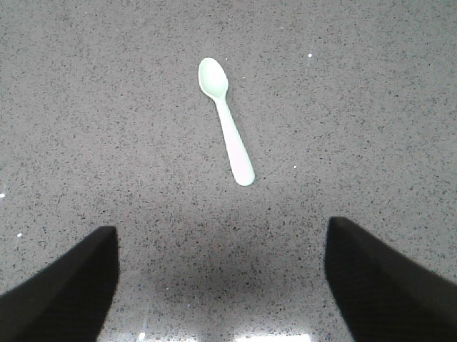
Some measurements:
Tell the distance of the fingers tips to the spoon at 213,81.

approx. 12.1 in

